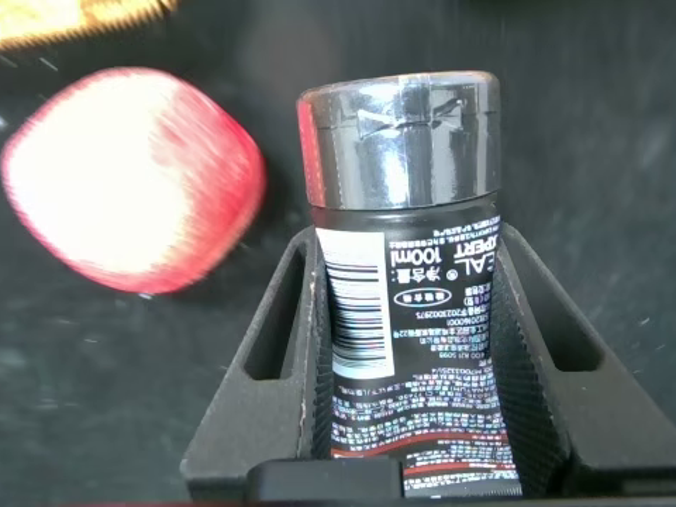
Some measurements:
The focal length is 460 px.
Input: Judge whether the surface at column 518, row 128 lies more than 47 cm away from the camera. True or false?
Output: False.
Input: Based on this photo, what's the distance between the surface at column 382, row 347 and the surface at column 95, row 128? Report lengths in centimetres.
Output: 10.5 cm.
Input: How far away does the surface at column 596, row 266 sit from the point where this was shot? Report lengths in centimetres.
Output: 20.1 cm.
